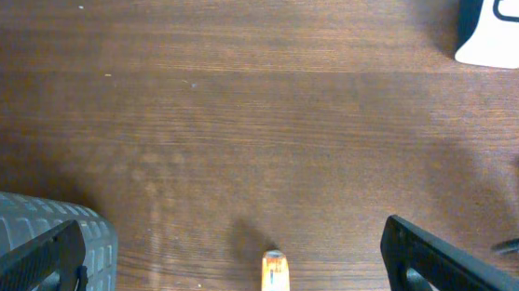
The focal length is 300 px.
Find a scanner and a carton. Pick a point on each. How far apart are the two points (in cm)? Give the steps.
Scanner: at (499, 17), depth ≈ 33.9 cm
Carton: at (275, 273), depth ≈ 30.9 cm
Gap in the image plane ≈ 37.8 cm
Depth gap = 33.9 - 30.9 = 3.0 cm
Distance = √(gap in the image plane² + depth gap²) = √(37.8² + 3.0²) = 37.9 cm
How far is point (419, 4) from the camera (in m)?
0.42
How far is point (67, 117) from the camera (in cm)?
42.5
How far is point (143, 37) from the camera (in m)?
0.45
